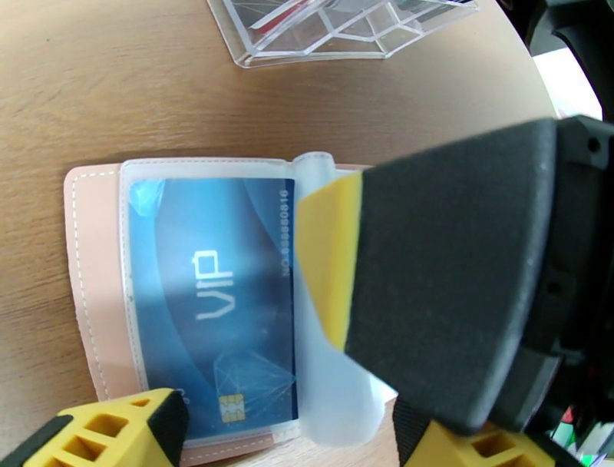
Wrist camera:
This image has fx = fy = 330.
Question: Please indicate whether the gripper jaws are to the right or left of the pink wallet in the image.
Answer: right

Question: How should the blue credit card at column 212, row 253 be displaced, using the camera's left/right, up/down and forward/back directions, so that it sits where the pink wallet at column 92, row 188 is? (in cm)
Answer: left 3.8 centimetres, up 2.0 centimetres, back 1.1 centimetres

